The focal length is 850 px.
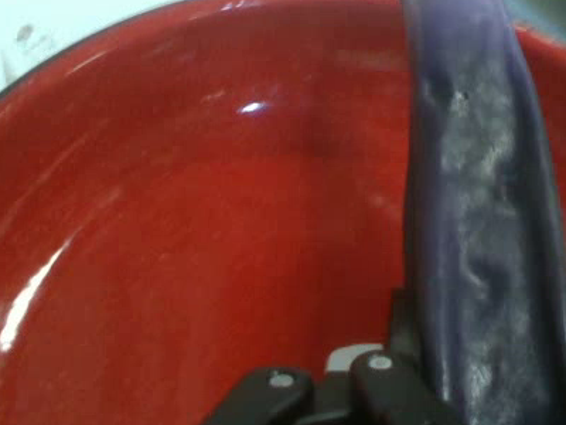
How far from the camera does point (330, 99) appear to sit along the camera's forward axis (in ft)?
0.924

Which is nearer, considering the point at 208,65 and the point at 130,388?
the point at 130,388

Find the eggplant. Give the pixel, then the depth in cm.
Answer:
(481, 257), 16.0 cm

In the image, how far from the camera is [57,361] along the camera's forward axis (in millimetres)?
245

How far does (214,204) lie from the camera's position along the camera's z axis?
0.270 meters

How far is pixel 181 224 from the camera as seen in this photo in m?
0.267

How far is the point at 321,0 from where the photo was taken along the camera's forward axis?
0.269m

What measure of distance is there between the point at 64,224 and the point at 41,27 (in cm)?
8.4

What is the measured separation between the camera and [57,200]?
0.261 meters

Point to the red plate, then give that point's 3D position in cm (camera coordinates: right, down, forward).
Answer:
(154,315), at (-3.7, 3.0, 25.3)

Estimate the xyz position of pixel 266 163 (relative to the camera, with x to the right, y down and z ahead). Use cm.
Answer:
(-0.5, -1.6, 27.7)

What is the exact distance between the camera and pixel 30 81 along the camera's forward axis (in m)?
0.251

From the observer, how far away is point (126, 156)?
27.0 centimetres

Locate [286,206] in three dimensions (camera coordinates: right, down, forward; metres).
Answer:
(0.001, -0.002, 0.271)

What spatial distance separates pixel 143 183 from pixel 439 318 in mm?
138

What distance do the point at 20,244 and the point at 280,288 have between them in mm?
77

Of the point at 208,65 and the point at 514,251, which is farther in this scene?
the point at 208,65

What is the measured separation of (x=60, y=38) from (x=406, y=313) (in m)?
0.190
